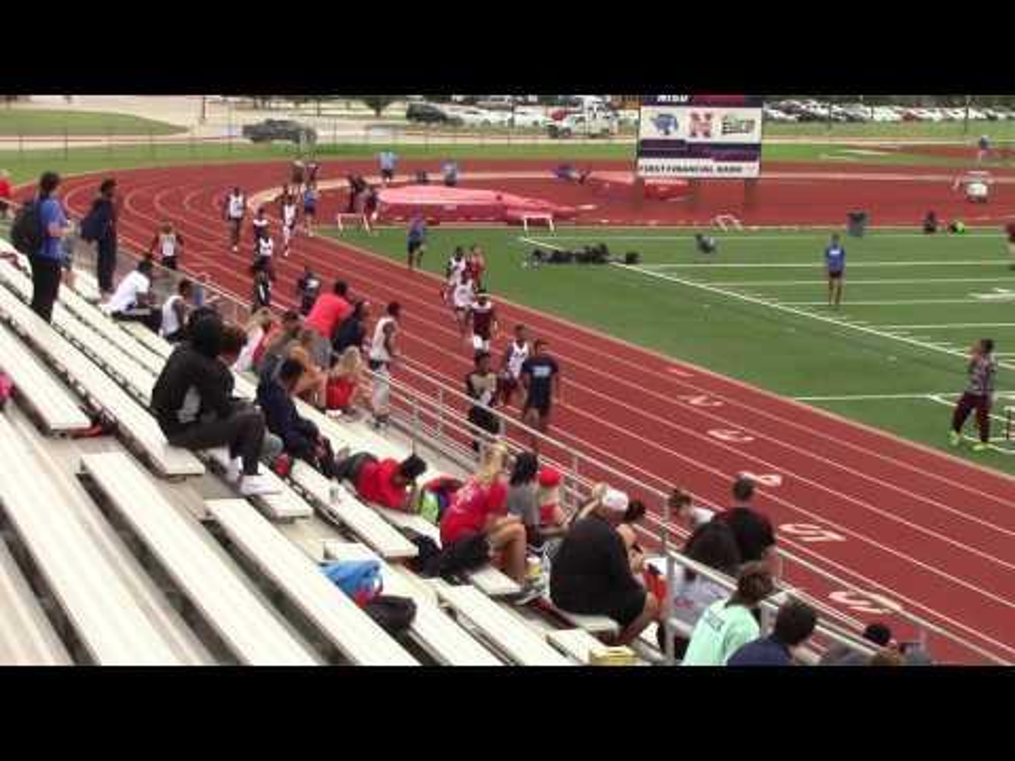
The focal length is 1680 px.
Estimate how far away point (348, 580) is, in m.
8.703
